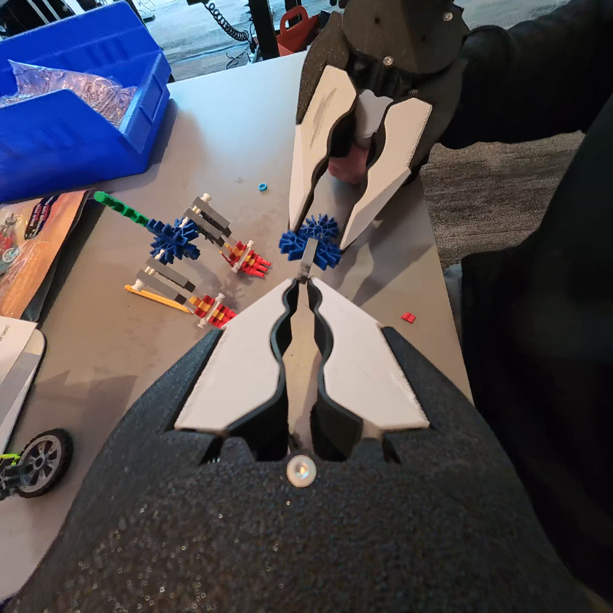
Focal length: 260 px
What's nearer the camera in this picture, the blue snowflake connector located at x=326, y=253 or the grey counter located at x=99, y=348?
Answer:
The blue snowflake connector is nearer.
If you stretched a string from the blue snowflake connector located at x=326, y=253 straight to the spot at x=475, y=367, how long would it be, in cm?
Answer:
My estimate is 22.0 cm.
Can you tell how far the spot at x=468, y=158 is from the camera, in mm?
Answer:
1187 mm from the camera.
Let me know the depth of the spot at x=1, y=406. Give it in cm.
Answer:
It's 19.2 cm away.
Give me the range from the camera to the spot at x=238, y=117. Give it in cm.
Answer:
Estimated at 36.1 cm.
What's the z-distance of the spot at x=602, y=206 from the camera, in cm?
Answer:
It's 15.8 cm away.
